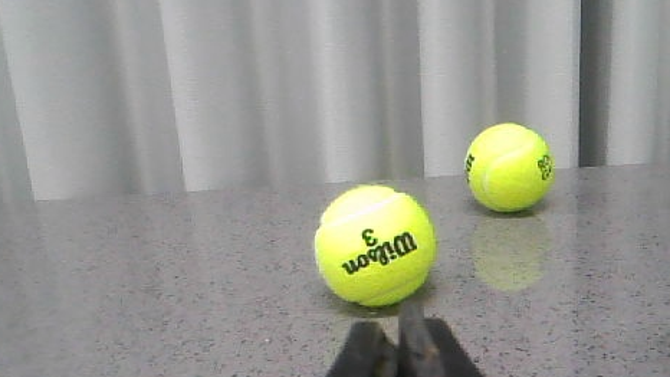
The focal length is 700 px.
(1) Please work out how wide the yellow ball at 375,233 is.
Solution: About 67 mm
(2) How much distance separates the camera from the yellow ball at 375,233?
Solution: About 372 mm
